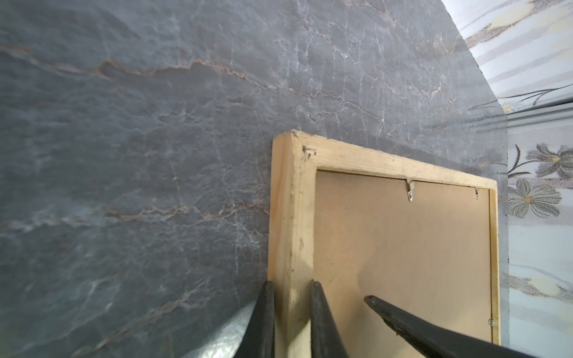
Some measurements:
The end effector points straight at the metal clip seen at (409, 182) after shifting 10.0 cm right and 0.8 cm up.
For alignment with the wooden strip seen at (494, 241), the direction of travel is right.
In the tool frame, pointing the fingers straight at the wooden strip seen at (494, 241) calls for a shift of 34.7 cm right and 15.8 cm down.
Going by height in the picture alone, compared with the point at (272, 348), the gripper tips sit higher.
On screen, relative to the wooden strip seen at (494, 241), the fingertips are lower.
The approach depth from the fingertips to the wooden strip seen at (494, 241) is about 19.2 cm.
